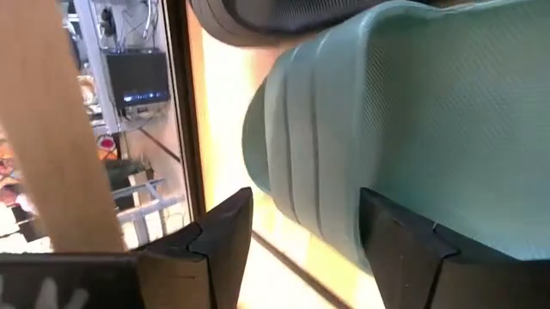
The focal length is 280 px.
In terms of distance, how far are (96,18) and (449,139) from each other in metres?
3.150

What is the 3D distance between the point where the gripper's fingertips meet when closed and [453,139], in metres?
0.067

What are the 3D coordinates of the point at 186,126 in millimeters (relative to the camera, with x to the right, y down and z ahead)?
(-114, -38, 350)

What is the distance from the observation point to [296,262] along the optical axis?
10.36 inches

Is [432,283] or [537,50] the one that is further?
[537,50]

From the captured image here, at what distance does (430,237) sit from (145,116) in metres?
3.397

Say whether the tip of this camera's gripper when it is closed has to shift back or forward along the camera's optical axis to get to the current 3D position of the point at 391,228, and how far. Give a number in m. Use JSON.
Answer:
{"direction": "back", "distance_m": 0.028}

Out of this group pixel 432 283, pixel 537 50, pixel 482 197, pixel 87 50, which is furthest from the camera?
pixel 87 50

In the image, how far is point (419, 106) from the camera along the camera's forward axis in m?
0.114

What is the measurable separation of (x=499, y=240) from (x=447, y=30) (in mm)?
86

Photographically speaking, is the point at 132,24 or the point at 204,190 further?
the point at 132,24

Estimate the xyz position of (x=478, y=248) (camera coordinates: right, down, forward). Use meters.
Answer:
(0.048, 0.022, 0.065)

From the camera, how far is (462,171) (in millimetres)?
114

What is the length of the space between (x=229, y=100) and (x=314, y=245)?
0.537 ft

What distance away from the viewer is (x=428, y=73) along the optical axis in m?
0.110

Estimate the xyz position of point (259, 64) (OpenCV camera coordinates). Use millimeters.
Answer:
(-16, -78, 237)

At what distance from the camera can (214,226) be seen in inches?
2.96

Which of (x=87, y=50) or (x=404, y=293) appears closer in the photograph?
(x=404, y=293)

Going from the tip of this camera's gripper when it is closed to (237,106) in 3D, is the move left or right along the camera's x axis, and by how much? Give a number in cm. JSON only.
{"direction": "left", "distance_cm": 5.0}

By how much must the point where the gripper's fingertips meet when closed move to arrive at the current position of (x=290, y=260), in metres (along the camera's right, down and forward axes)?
(0.003, 0.082, 0.161)

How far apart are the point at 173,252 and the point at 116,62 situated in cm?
290.3

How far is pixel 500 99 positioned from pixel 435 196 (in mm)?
44

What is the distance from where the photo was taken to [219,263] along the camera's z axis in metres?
0.073

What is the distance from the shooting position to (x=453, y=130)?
11.2 cm

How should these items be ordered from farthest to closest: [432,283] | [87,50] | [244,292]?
[87,50]
[244,292]
[432,283]

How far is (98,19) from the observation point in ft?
8.201

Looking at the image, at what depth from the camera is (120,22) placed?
2600 mm
